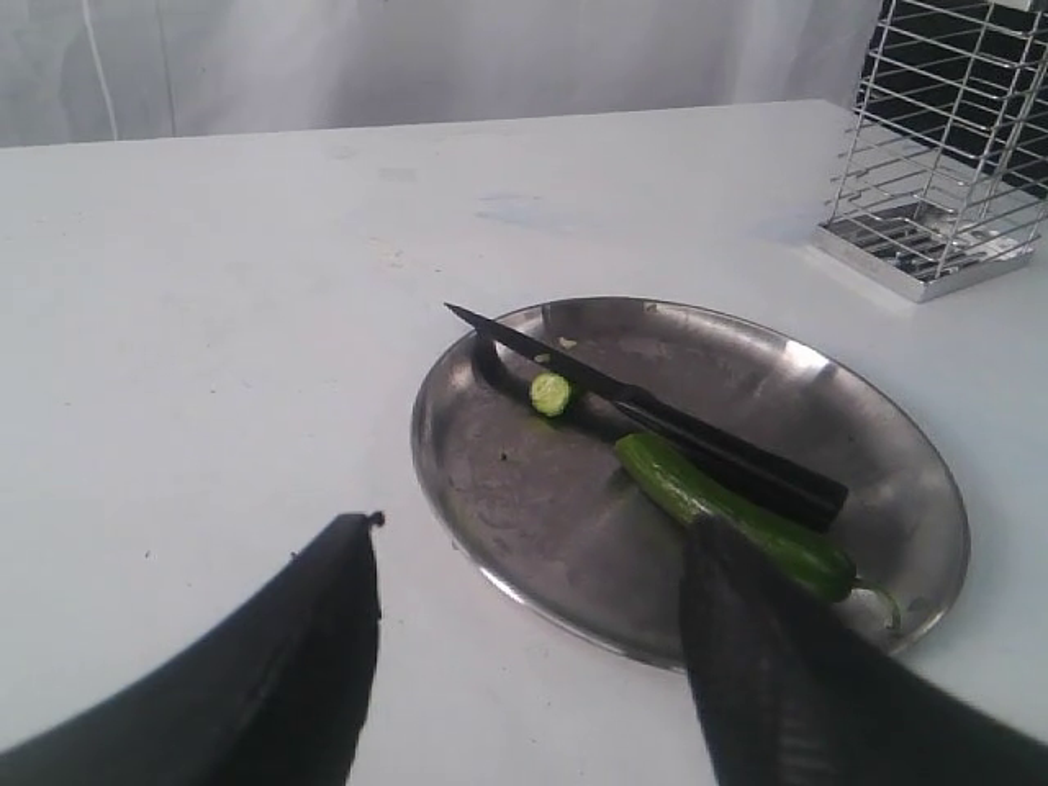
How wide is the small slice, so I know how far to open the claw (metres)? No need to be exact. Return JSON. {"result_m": 0.02}
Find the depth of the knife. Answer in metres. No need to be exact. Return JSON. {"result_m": 0.37}
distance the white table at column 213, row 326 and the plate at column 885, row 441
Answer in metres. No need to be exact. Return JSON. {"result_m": 0.35}
